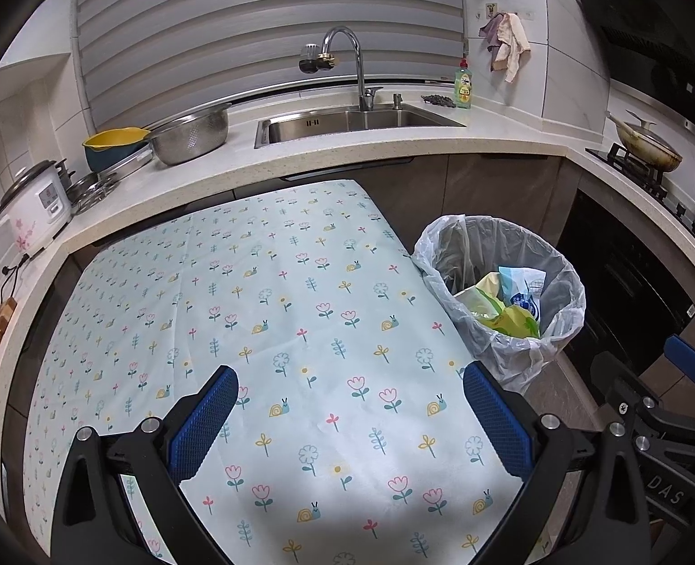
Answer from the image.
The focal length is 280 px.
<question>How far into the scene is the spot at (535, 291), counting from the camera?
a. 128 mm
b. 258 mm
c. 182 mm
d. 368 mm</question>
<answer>d. 368 mm</answer>
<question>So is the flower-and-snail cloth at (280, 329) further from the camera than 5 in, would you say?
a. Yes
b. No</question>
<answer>a. Yes</answer>
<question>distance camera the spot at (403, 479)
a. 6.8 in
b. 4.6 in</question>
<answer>a. 6.8 in</answer>
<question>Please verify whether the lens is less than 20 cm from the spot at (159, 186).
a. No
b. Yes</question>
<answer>a. No</answer>
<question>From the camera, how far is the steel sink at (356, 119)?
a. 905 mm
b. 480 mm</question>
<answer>a. 905 mm</answer>
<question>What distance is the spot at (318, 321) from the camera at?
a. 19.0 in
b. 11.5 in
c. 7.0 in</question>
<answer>b. 11.5 in</answer>
